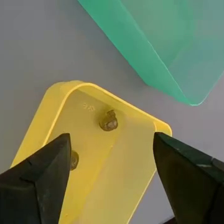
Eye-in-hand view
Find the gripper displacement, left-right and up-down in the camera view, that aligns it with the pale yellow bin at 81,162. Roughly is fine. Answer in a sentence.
It needs 0.02 m to the left and 0.08 m down.
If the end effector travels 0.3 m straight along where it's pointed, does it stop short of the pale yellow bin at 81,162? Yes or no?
No.
